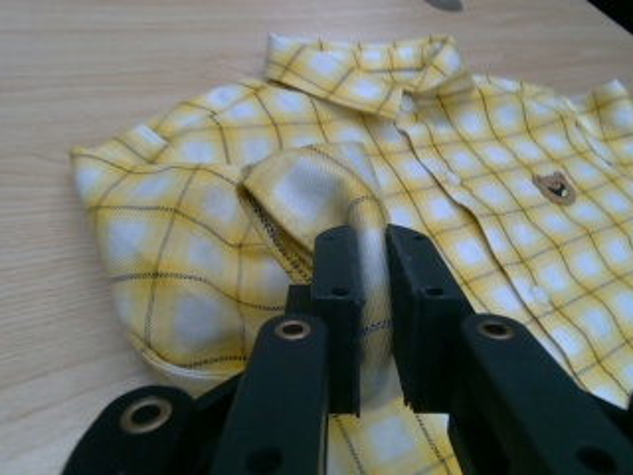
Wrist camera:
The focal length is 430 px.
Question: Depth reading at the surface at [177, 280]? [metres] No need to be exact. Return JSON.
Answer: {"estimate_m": 0.14}

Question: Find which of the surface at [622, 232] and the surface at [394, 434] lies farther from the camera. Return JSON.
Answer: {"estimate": "surface at [622, 232]"}

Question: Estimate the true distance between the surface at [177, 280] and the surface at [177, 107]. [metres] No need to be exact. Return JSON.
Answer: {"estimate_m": 0.12}

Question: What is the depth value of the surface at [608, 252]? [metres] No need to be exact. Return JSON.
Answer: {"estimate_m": 0.25}

